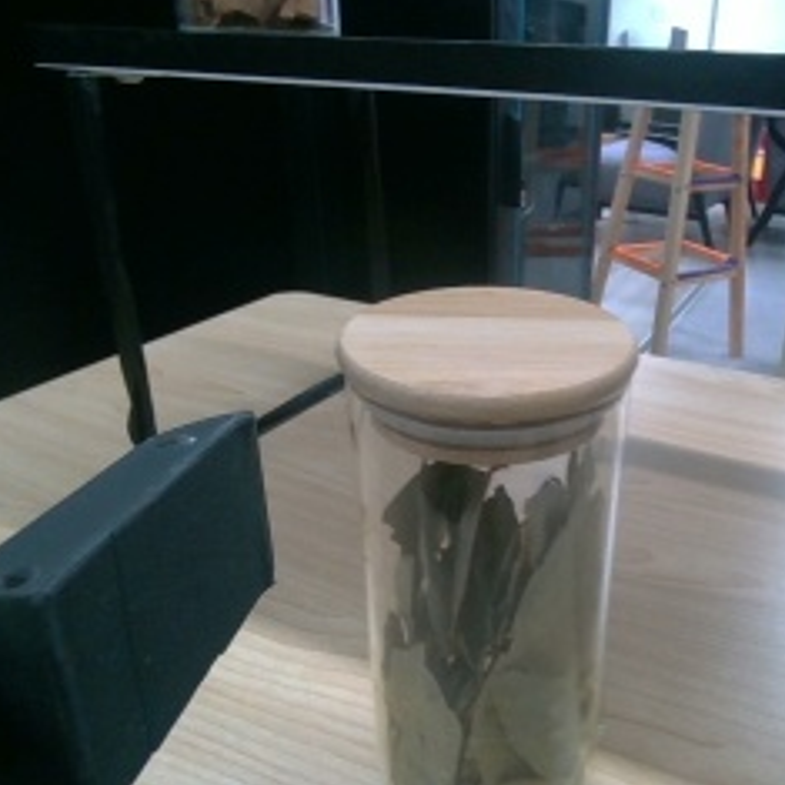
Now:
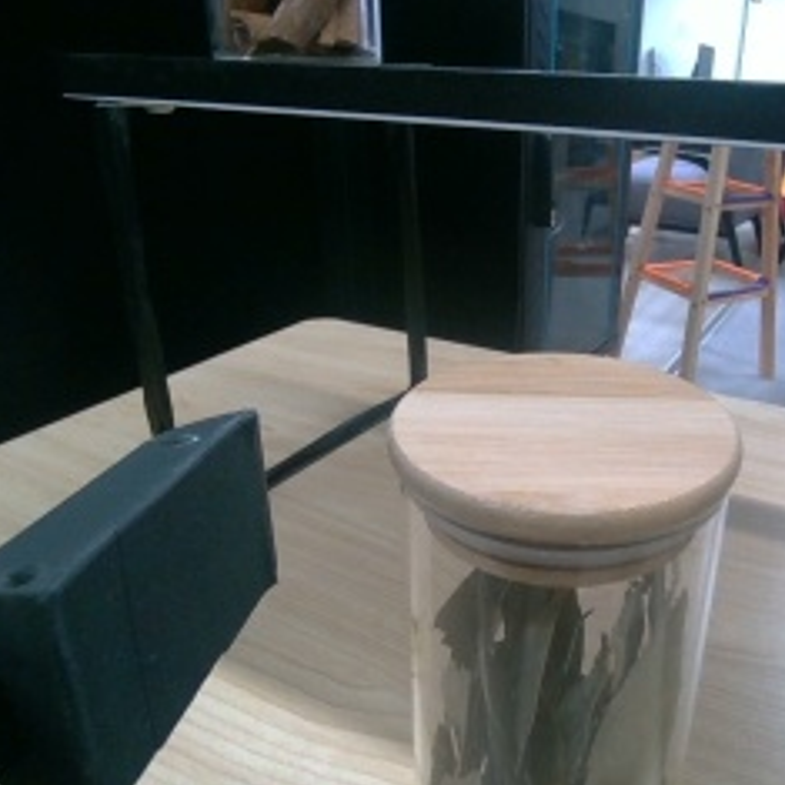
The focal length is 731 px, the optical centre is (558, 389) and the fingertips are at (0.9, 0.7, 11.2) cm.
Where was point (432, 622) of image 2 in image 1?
[381, 517]
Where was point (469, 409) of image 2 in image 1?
[408, 326]
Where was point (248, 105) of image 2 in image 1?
[213, 73]
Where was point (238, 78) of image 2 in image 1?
[203, 48]
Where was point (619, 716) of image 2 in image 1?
[540, 589]
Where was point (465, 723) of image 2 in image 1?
[411, 599]
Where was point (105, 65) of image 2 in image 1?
[76, 36]
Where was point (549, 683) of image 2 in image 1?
[478, 558]
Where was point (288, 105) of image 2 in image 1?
[250, 73]
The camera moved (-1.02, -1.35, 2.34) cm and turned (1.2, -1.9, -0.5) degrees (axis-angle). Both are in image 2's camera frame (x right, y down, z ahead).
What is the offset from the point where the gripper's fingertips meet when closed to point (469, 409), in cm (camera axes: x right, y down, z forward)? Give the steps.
Same point in image 1: (408, 326)
Lens distortion: small
With the camera's turn undone = (408, 326) rotated by (-1.2, 1.9, 0.5) degrees = (434, 341)
Parallax in y = 341 − 409 = -68 px
Pixels from centre = 341 − 389 = -48 px
Depth = (focal length × move down − pixels from centre × move ahead) ÷ parallax = (731 × (-1.35) − (-48) × 2.34) ÷ (-68) = (-986.85 − (-112.32)) ÷ (-68) = -874.53 ÷ (-68) = 12.9 cm
Right of the camera = (x − centre x) × depth ÷ focal length = (469 − 558) × 12.9 ÷ 731 = -1.6 cm
Down from the camera = (y − centre y) × depth ÷ focal length = (409 − 389) × 12.9 ÷ 731 = 0.4 cm
From the fingertips = (right, down, depth) − fingertips = (-1.6, 0.4, 12.9) − (0.9, 0.7, 11.2) = (-2.5, -0.3, 1.7) cm
Between the fingers? no
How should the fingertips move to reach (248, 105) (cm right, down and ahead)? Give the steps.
Same point in image 1: (213, 73)
Lens distortion: small, but the shift is too small to rely on once the turn is undone
Depth ≈ 24.4 cm
Right of the camera = (x − centre x) × depth ÷ focal length = (248 − 558) × 24.4 ÷ 731 = -10.3 cm
Down from the camera = (y − centre y) × depth ÷ focal length = (105 − 389) × 24.4 ÷ 731 = -9.5 cm
From the fingertips = (right, down, depth) − fingertips = (-10.3, -9.5, 24.4) − (0.9, 0.7, 11.2) = (-11.2, -10.2, 13.2) cm
Between the fingers? no
